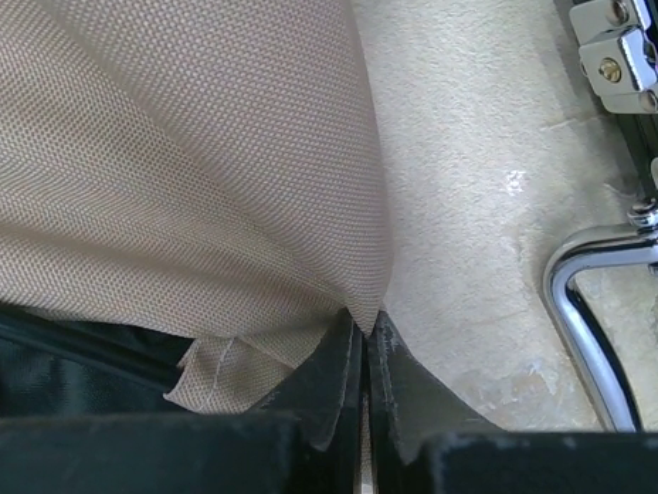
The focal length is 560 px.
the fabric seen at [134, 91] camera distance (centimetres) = 10
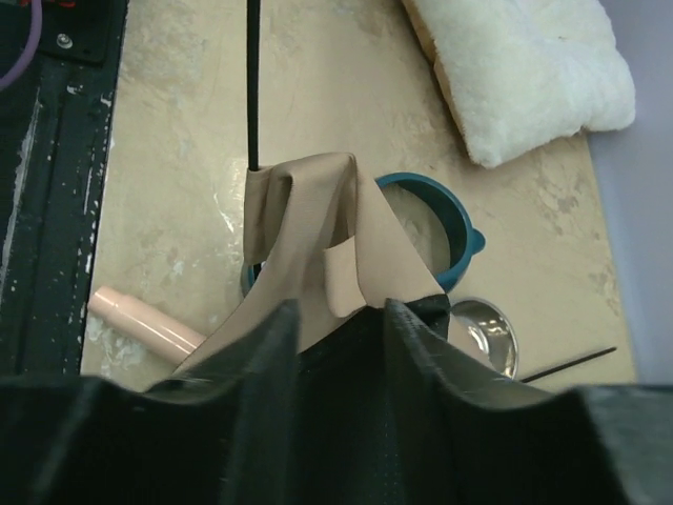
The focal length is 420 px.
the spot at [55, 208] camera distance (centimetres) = 37
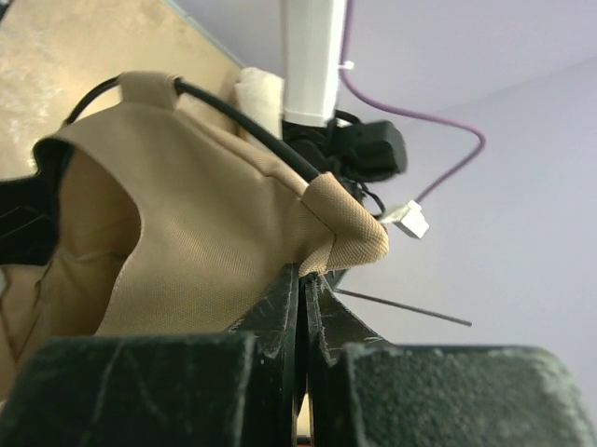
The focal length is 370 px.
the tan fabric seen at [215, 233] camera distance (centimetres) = 16
